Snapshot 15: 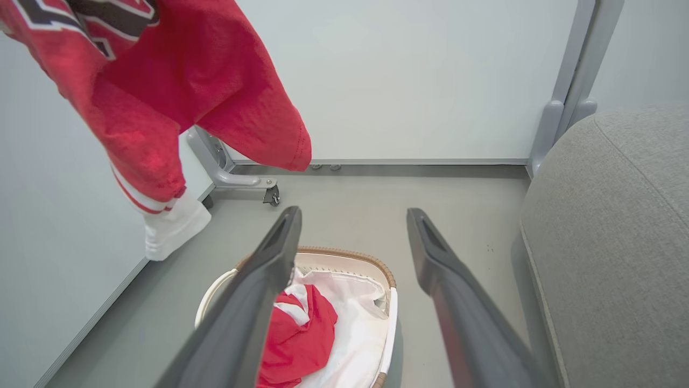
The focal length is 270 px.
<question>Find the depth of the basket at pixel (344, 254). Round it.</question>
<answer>46 cm.</answer>
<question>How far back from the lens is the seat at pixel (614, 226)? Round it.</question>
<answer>26 cm.</answer>
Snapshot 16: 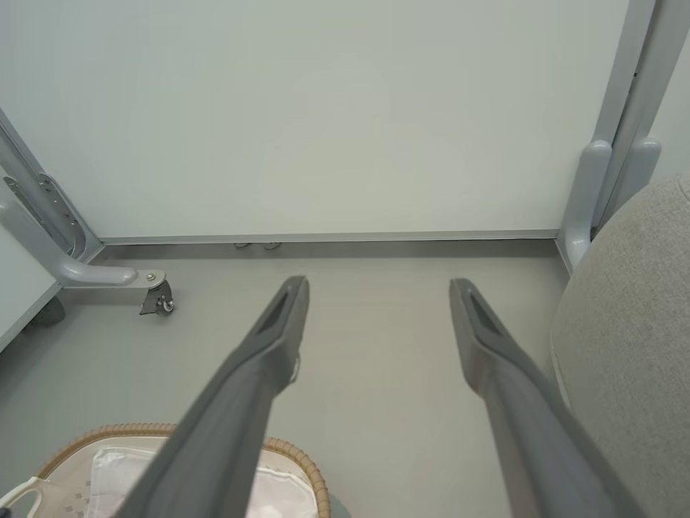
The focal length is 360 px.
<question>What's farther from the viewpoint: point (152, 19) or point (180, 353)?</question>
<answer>Point (180, 353).</answer>
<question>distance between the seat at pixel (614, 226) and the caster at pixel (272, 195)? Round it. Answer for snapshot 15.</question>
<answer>73 cm.</answer>
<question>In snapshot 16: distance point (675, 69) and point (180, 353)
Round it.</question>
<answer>82 cm.</answer>
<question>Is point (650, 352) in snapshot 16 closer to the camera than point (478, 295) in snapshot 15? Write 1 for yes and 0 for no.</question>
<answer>0</answer>
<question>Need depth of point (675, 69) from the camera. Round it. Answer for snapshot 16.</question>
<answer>40 cm.</answer>
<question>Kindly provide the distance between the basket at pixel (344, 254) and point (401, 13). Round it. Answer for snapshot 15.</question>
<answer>50 cm.</answer>
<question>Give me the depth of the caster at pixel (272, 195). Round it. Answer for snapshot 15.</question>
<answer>80 cm.</answer>
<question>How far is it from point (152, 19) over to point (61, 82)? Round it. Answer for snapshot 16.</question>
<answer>21 cm.</answer>
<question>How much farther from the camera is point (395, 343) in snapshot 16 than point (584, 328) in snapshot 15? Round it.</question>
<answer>28 cm.</answer>
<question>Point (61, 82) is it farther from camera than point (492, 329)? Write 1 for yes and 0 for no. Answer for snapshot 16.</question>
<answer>1</answer>
